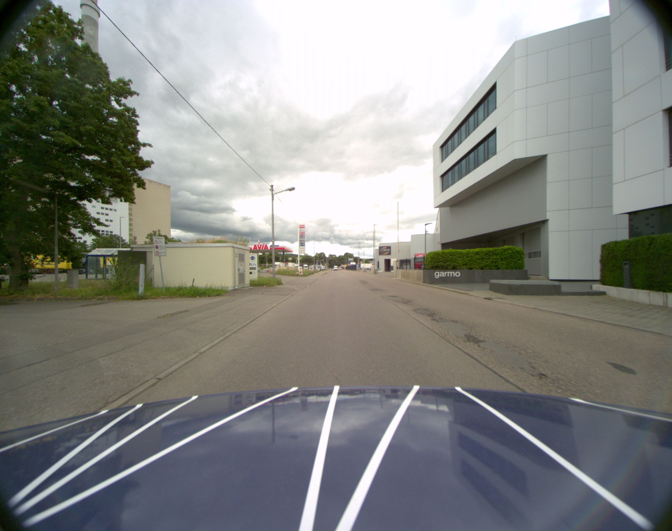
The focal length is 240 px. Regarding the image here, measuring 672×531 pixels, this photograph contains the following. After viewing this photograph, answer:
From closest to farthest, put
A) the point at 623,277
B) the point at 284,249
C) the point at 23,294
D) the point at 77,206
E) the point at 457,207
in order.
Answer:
the point at 623,277
the point at 23,294
the point at 77,206
the point at 457,207
the point at 284,249

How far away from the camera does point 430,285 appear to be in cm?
1719

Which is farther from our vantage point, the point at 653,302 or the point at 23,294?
the point at 23,294

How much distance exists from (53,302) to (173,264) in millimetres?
4987

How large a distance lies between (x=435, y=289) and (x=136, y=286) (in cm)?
1742

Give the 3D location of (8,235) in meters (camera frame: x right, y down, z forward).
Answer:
(-15.52, -1.54, 11.13)

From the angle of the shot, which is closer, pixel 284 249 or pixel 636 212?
pixel 636 212

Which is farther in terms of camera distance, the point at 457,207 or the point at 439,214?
the point at 439,214

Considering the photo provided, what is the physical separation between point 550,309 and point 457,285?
326 inches

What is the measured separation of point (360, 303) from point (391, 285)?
10.1m

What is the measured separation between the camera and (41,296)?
11574 mm

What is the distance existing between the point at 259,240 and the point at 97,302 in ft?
210

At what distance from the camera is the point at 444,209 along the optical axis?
30030mm

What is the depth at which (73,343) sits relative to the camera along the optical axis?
517 cm

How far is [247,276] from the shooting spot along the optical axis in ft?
54.7

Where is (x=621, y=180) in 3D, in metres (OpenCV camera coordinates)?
(12.08, -3.73, 10.04)

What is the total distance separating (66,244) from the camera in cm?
1330

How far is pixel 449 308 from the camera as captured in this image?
28.4ft

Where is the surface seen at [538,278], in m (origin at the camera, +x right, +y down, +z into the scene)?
(13.68, 0.67, 16.09)

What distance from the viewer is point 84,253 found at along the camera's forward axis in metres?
14.9

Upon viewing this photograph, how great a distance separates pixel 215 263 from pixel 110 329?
26.7 ft

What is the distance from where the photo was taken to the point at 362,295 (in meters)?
13.3

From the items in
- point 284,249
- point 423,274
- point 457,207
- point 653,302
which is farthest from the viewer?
point 284,249
